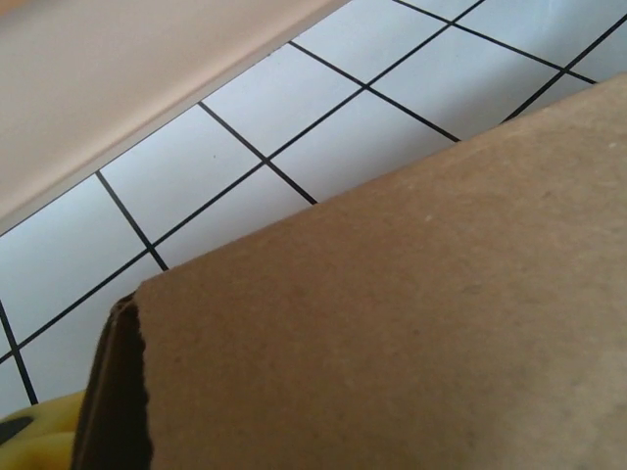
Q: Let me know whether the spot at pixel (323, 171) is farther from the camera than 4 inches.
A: Yes
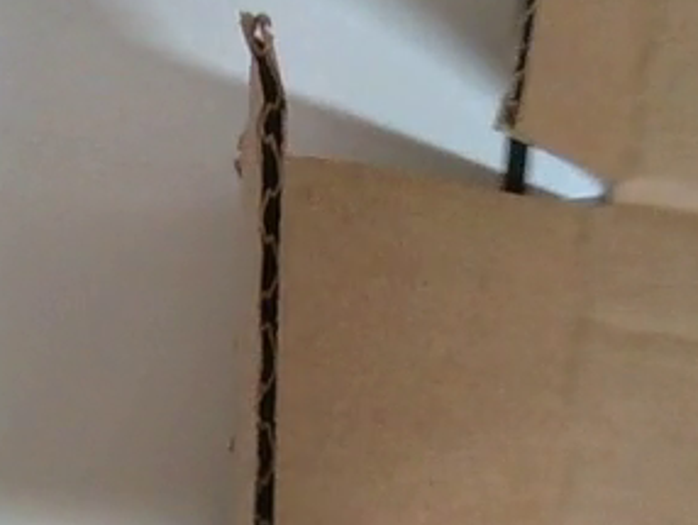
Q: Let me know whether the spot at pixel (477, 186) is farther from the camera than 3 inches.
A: Yes
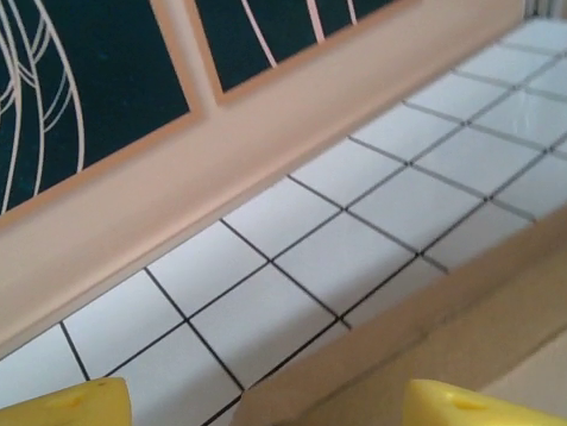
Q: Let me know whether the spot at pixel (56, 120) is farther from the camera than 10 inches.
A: Yes
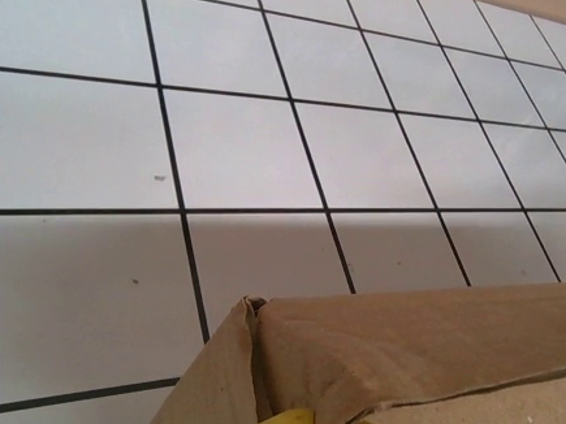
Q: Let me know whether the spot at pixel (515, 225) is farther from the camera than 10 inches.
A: Yes
